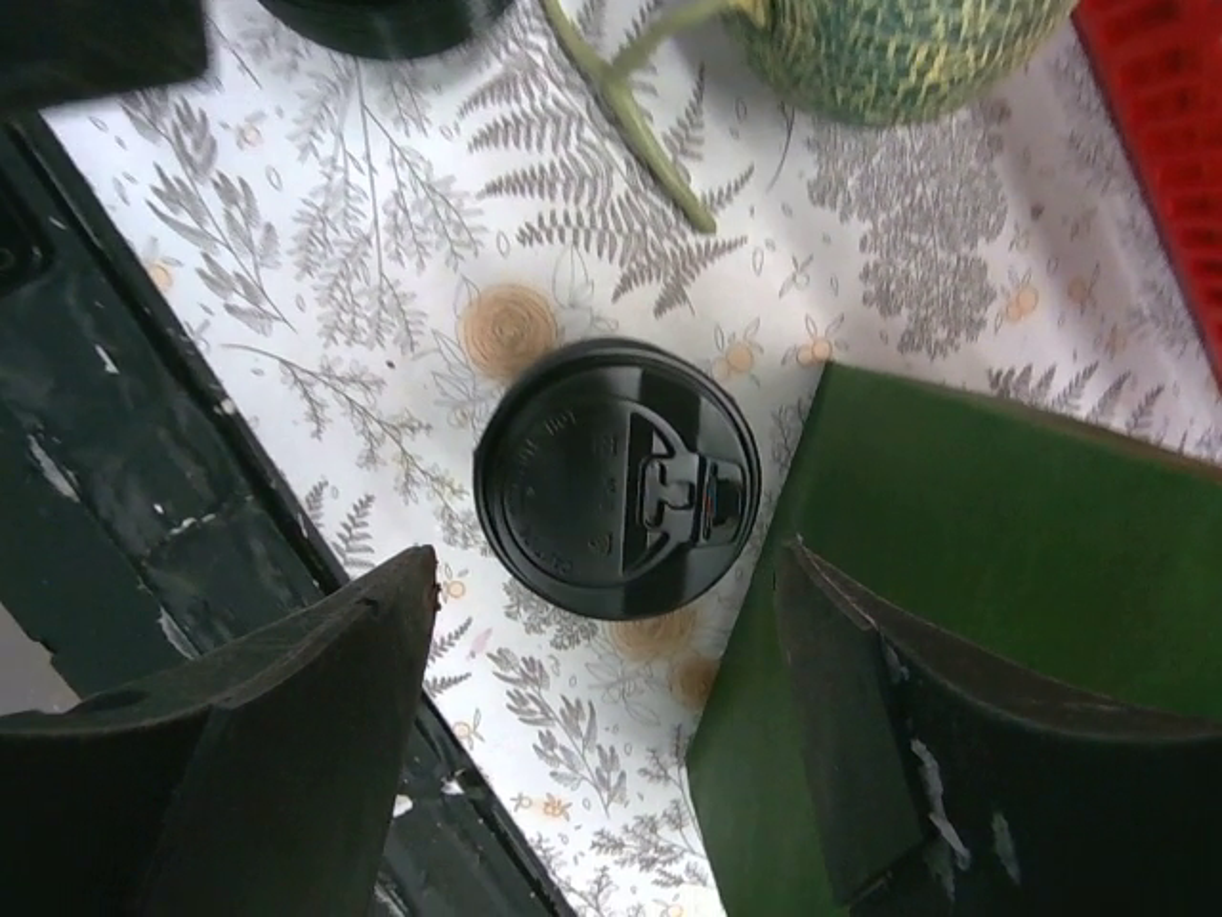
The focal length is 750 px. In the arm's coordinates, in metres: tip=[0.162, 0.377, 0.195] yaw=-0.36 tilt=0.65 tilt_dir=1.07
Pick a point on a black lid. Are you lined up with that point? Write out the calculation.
Black lid: pixel (617, 463)
Spot straight below the gripper: (582, 473)
Offset right in the picture ≈ 0.011 m
Offset up in the picture ≈ 0.003 m
Picture right, in the arm's axes = (cos(yaw), sin(yaw)) = (cos(-0.36), sin(-0.36)) = (0.936, -0.352)
Picture up, in the arm's axes = (-sin(yaw), cos(yaw)) = (0.352, 0.936)
Move = offset right × picture right + offset up × picture up = 0.011 × (0.936, -0.352) + 0.003 × (0.352, 0.936) = (0.011, -0.001) m
Goal = tip + move = (0.162, 0.377) + (0.011, -0.001) = (0.173, 0.376) m
Length of the move = √(0.011² + (-0.001)²) = 0.011 m
Lined up (within 0.02 m)? 0.011 < 0.02, so yes
